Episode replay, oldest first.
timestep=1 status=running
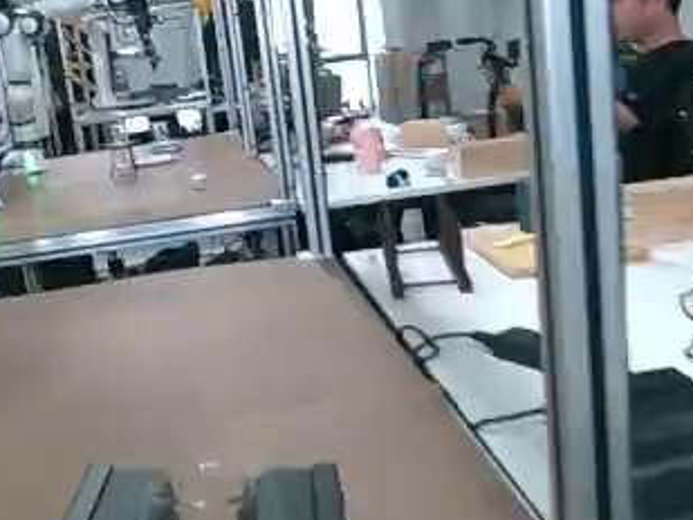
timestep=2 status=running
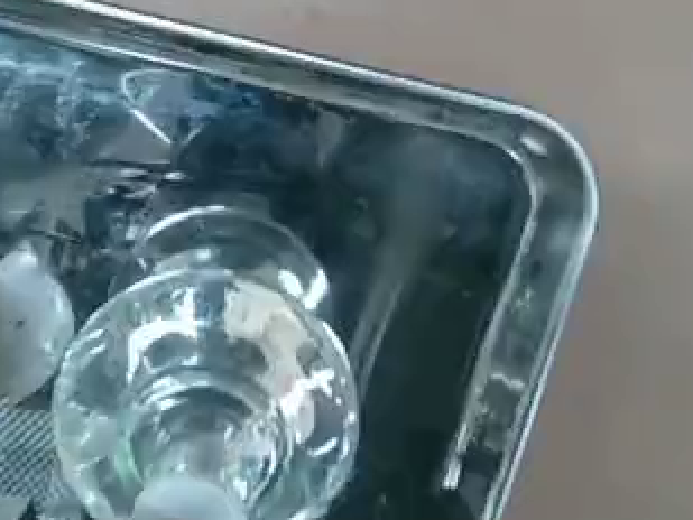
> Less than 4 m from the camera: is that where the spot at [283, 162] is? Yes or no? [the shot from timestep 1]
yes
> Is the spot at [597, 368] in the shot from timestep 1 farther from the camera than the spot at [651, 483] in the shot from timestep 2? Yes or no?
yes
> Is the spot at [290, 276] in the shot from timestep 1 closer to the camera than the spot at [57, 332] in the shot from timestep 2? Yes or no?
no
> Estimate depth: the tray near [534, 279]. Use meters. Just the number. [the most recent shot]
0.26
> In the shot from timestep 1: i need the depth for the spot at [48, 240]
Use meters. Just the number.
2.32
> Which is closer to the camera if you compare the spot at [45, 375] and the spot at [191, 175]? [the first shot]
spot at [45, 375]
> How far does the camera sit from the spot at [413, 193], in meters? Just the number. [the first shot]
2.45
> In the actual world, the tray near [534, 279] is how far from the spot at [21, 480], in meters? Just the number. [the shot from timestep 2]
0.17
